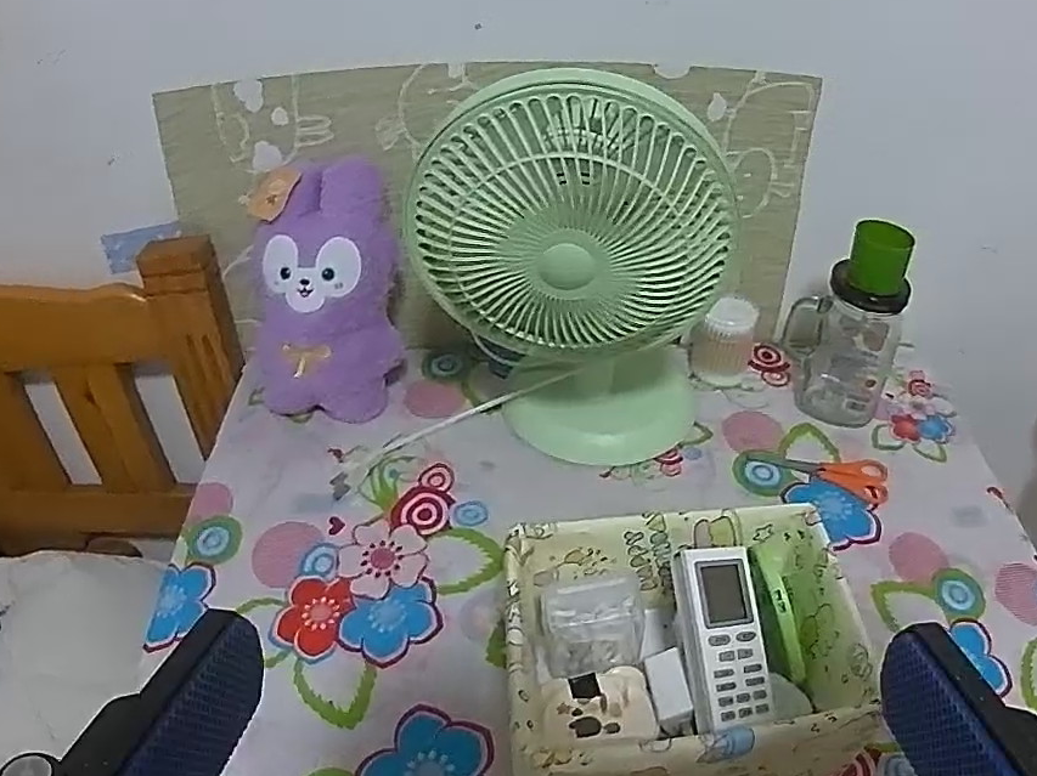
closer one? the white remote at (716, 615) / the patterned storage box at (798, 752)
patterned storage box
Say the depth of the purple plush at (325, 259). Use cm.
59.5
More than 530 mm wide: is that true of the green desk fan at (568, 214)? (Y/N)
N.
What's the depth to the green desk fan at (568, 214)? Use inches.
17.0
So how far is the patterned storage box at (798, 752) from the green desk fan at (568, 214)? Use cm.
33.0
